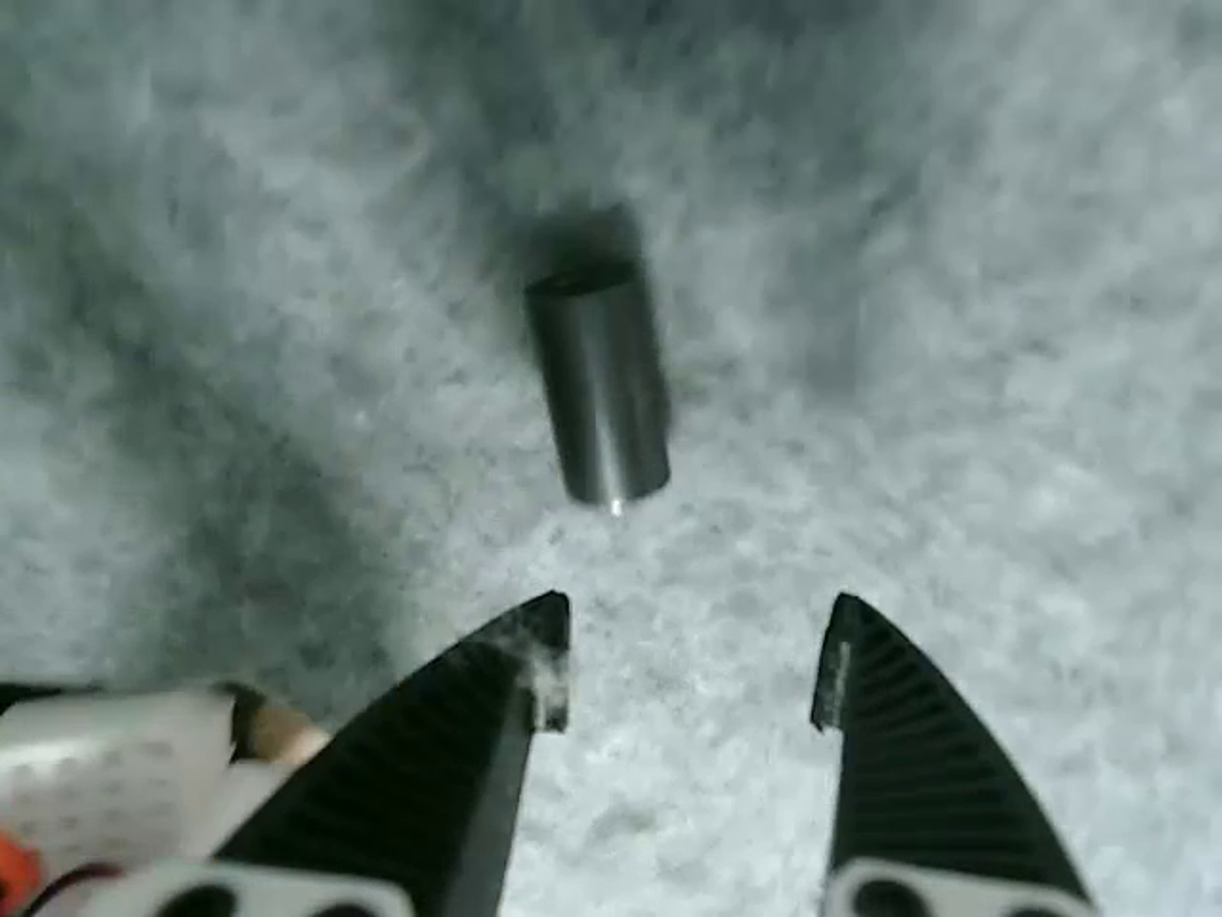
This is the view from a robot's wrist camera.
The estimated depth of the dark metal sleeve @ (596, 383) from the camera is 5 inches.
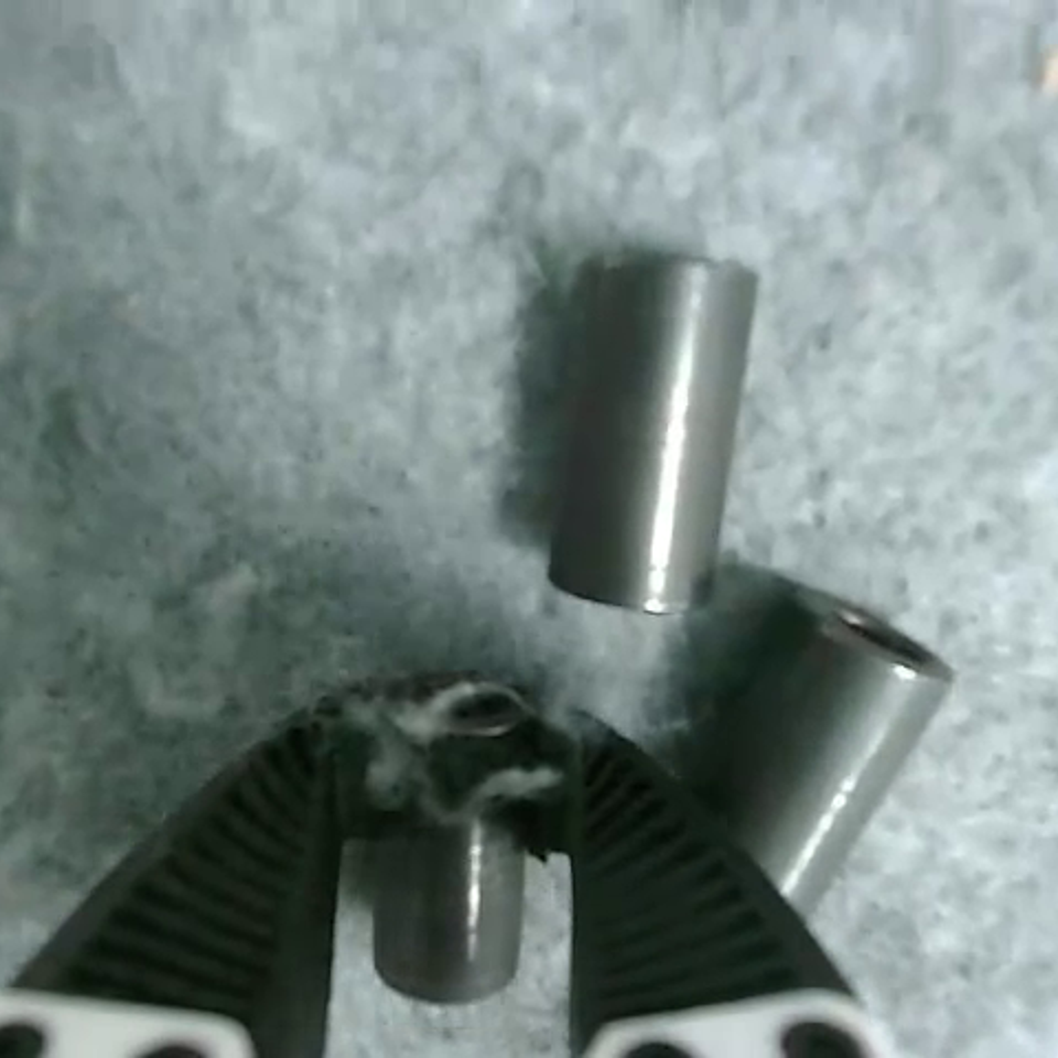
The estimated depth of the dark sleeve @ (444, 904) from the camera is 4 inches.
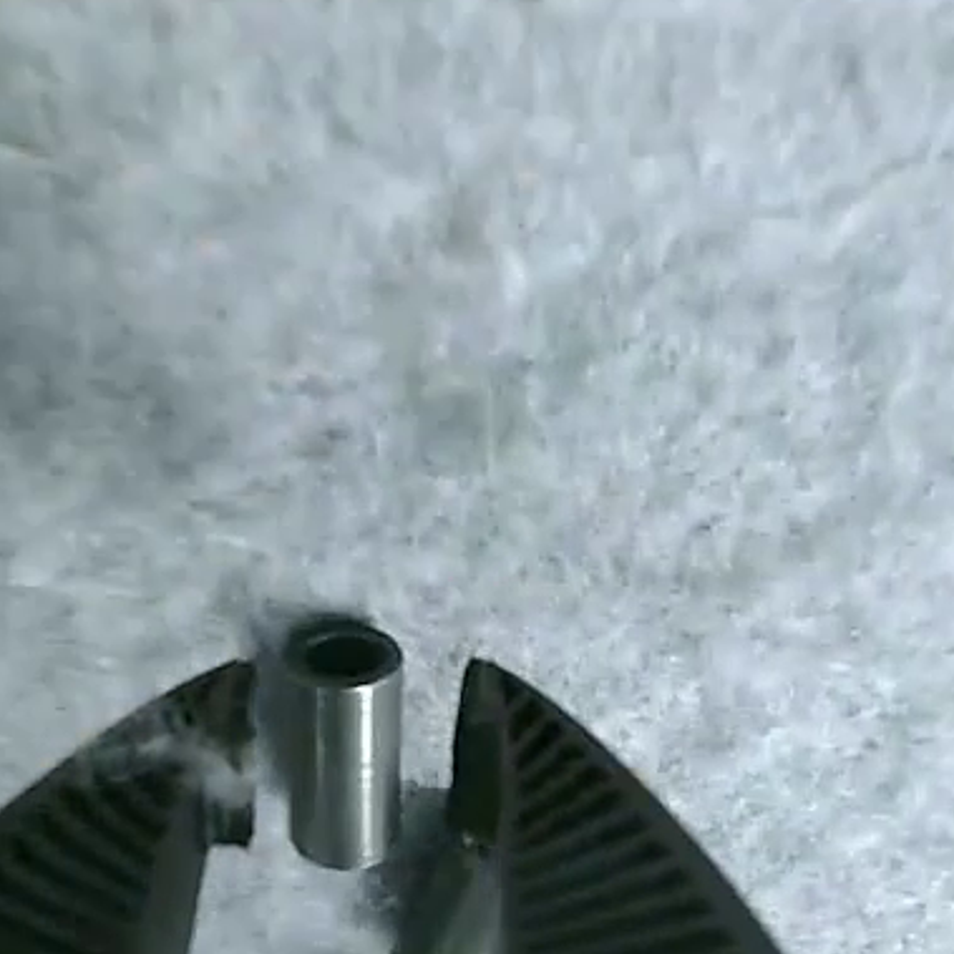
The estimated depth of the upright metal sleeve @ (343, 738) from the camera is 7 inches.
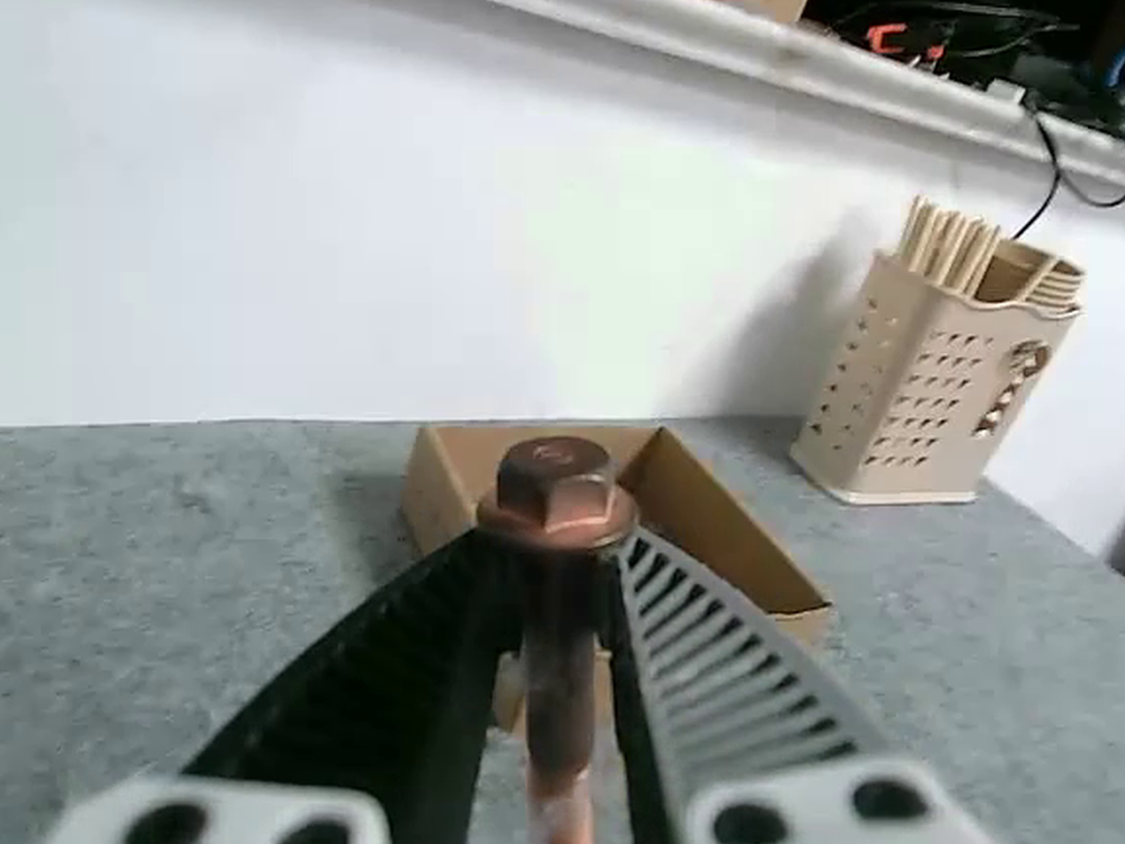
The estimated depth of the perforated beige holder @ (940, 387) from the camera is 24 inches.
